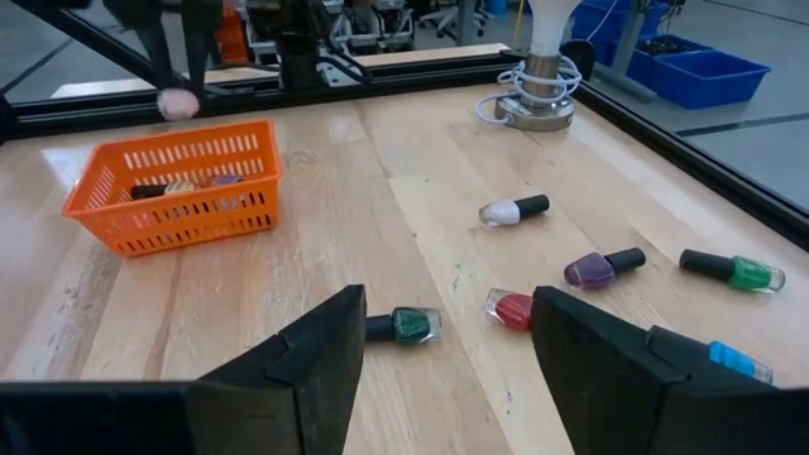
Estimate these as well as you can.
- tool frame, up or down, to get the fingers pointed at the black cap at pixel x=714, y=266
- You'd move down.
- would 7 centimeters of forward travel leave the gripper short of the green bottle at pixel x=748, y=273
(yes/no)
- yes
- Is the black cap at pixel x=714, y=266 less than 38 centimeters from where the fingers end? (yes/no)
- yes
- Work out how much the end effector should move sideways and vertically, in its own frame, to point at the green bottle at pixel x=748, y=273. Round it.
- Go 23 centimeters right and 8 centimeters down.
